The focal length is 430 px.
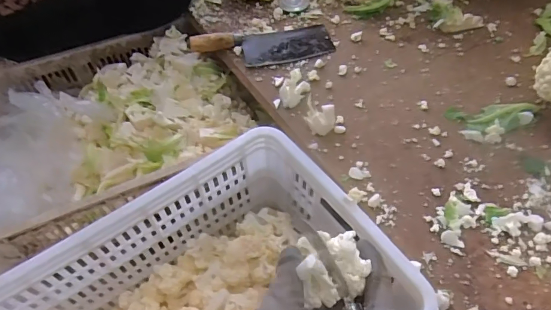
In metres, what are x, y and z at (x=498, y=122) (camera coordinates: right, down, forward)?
(0.333, -0.048, 0.638)

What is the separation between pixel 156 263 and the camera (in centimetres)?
67.4

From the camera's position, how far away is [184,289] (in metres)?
0.700

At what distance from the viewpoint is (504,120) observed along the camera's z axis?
640 millimetres

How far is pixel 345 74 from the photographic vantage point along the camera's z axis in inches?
28.77

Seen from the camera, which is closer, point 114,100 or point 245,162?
point 245,162

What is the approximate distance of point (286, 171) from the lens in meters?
0.656

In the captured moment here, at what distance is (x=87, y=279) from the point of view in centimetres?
60.2

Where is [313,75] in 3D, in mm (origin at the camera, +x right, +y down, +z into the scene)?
(65, -136, 732)

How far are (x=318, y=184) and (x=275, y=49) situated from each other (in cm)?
29.9

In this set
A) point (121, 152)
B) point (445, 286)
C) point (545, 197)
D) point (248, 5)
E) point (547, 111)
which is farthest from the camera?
point (248, 5)

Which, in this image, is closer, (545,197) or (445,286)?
(445,286)

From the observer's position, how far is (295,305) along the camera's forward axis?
0.335 metres

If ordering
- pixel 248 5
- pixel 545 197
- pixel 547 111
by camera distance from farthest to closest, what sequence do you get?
pixel 248 5 → pixel 547 111 → pixel 545 197

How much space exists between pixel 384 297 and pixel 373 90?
17.28 inches

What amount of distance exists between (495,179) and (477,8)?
15.40 inches

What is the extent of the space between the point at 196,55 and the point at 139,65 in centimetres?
12.0

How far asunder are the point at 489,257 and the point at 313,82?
377 mm

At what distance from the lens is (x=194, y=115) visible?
78.6 cm

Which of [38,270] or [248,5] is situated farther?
[248,5]

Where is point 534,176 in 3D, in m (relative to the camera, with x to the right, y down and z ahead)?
(0.355, 0.030, 0.585)

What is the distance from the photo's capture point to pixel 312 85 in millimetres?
723

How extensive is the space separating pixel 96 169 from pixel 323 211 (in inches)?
15.58
